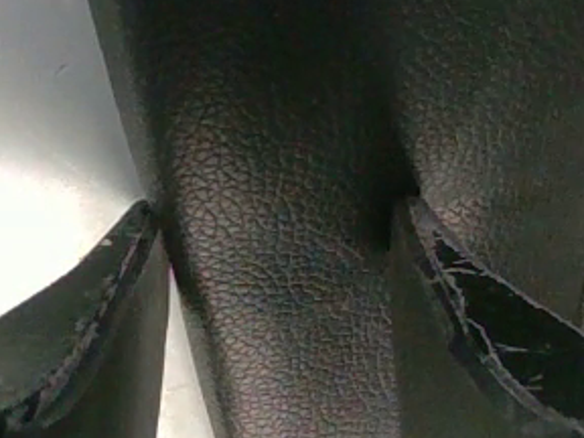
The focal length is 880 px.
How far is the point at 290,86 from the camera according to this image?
0.417ft

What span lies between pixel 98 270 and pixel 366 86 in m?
0.050

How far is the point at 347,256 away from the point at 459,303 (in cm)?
5.4

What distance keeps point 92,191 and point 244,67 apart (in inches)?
1.36

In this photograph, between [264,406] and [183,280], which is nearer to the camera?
[183,280]

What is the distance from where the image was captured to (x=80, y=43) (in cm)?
12.4

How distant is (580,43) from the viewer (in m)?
0.149

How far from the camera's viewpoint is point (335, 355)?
0.541 ft

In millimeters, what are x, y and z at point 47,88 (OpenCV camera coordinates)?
(-35, -19, 125)

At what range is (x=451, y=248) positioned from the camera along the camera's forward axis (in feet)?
0.394

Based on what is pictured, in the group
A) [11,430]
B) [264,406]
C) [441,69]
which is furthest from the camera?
[264,406]

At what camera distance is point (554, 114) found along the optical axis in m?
0.155

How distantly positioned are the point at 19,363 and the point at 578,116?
114mm

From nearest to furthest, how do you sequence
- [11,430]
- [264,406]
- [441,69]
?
[11,430] → [441,69] → [264,406]

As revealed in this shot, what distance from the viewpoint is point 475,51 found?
0.138 metres

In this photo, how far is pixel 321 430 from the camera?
176 mm

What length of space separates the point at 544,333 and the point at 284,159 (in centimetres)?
5.6

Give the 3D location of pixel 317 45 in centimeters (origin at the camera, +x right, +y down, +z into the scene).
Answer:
(0.4, -2.5, 12.5)

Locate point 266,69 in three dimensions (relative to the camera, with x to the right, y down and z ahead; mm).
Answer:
(-4, -22, 124)

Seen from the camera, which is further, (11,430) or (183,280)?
(183,280)

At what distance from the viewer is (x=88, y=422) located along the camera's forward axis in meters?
0.078

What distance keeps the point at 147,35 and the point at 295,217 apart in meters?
0.041

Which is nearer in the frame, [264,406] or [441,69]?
[441,69]
